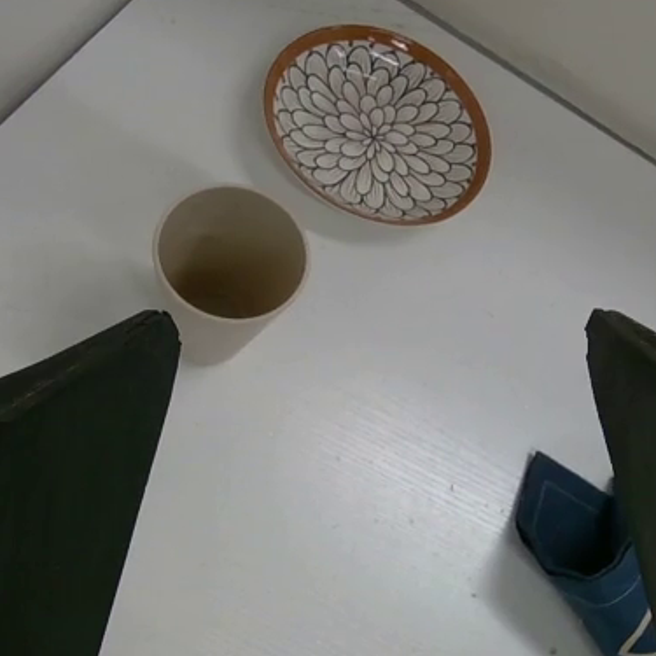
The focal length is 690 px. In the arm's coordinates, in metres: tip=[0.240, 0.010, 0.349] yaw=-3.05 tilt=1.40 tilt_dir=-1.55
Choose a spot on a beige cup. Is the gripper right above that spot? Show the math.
Beige cup: at (230, 272)
Spot straight below the gripper: (205, 517)
Error right in the picture ≈ -0.008 m (as if seen from straight overhead; perspective puts the point's pixel right of the landing spot)
Error up in the picture ≈ 0.154 m
Picture right, in the arm's axes = (cos(yaw), sin(yaw)) = (cos(-3.05), sin(-3.05)) = (-0.996, -0.091)
Picture up, in the arm's axes = (-sin(yaw), cos(yaw)) = (0.091, -0.996)
Move = error right × picture right + error up × picture up = -0.008 × (-0.996, -0.091) + 0.154 × (0.091, -0.996) = (0.022, -0.153) m
Target = tip + move = (0.240, 0.010) + (0.022, -0.153) = (0.262, -0.143) m
Length of the move = √(0.022² + (-0.153)²) = 0.155 m
Lined up (within 0.02 m)? 0.155 ≥ 0.02, so no
